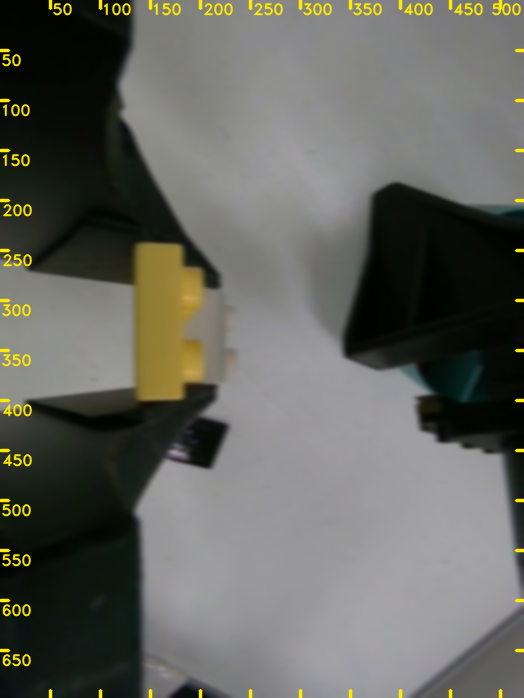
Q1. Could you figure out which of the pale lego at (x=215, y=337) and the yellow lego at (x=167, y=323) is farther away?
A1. the pale lego

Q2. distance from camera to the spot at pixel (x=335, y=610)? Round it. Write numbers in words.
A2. fifty-one centimetres

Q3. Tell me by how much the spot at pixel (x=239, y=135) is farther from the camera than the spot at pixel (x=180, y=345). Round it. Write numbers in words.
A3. twenty-two centimetres

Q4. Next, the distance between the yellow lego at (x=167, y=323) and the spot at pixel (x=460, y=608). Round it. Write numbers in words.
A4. sixty-five centimetres

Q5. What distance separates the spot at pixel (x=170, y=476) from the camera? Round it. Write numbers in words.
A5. forty centimetres

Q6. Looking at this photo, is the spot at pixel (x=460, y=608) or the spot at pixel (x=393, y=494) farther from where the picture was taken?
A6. the spot at pixel (x=460, y=608)

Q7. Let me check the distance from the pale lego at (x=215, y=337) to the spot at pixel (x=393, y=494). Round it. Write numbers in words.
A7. forty-one centimetres

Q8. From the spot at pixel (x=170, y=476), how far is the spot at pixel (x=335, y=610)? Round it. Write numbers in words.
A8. twenty-nine centimetres

